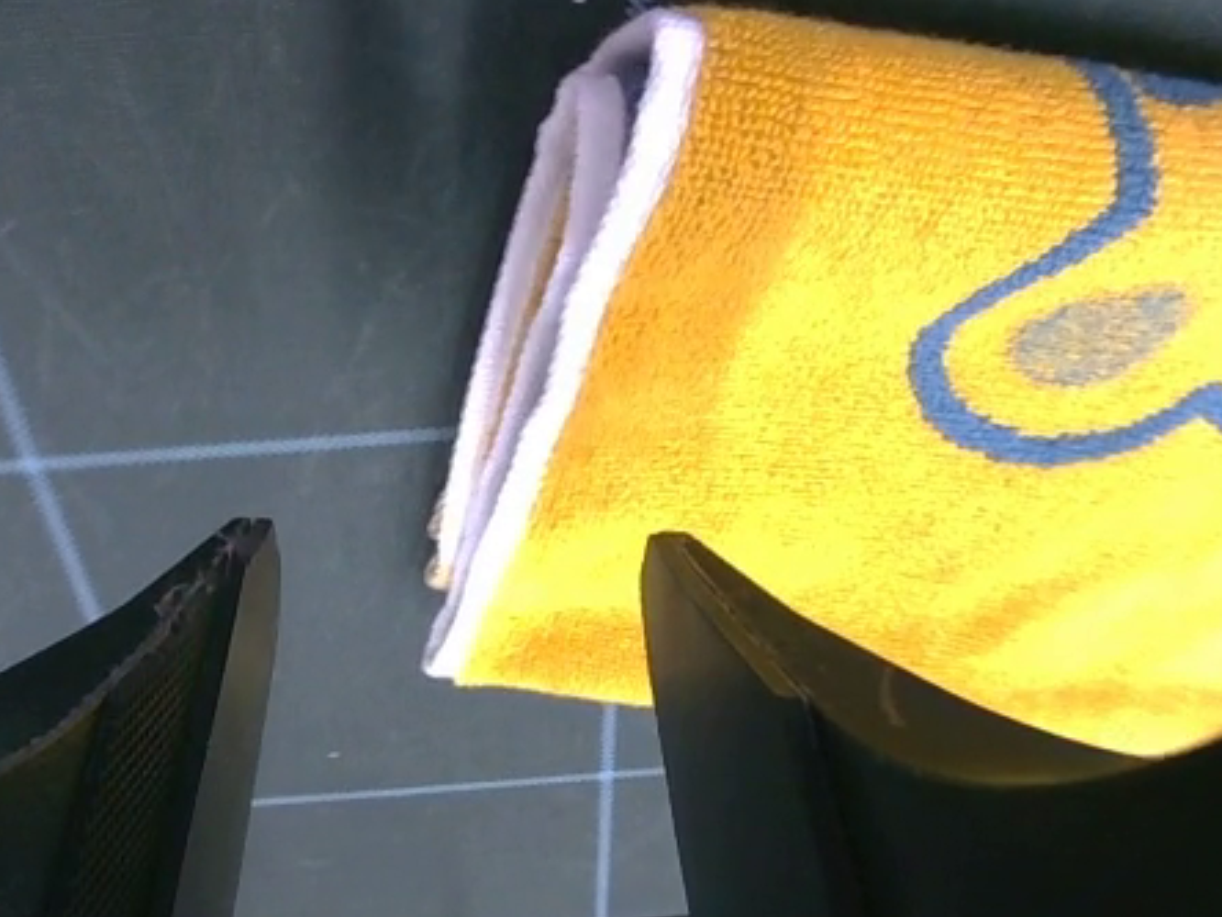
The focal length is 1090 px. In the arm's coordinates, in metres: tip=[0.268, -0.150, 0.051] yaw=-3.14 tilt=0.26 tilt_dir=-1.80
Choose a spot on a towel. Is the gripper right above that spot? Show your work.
Towel: pixel (967, 337)
Spot straight below the gripper: (446, 375)
Offset right in the picture ≈ 0.074 m
Offset up in the picture ≈ 0.020 m
Picture right, in the arm's axes = (cos(yaw), sin(yaw)) = (cos(-3.14), sin(-3.14)) = (-1.000, -0.002)
Picture up, in the arm's axes = (-sin(yaw), cos(yaw)) = (0.002, -1.000)
Move = offset right · picture right + offset up · picture up = 0.074 · (-1.000, -0.002) + 0.020 · (0.002, -1.000) = (-0.074, -0.020) m
Target = tip + move = (0.268, -0.150) + (-0.074, -0.020) = (0.194, -0.170) m
Length of the move = √((-0.074)² + (-0.020)²) = 0.077 m
Lined up (within 0.02 m)? 0.077 ≥ 0.02, so no
